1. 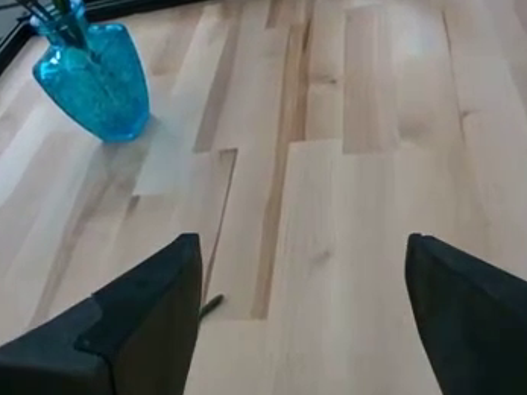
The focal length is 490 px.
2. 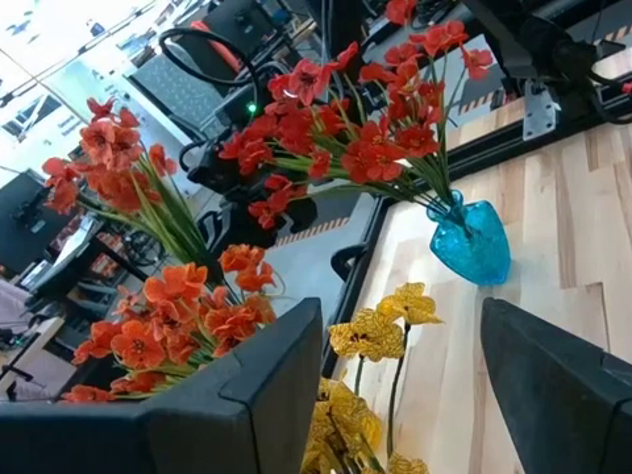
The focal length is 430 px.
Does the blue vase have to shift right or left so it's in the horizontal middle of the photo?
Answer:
Left
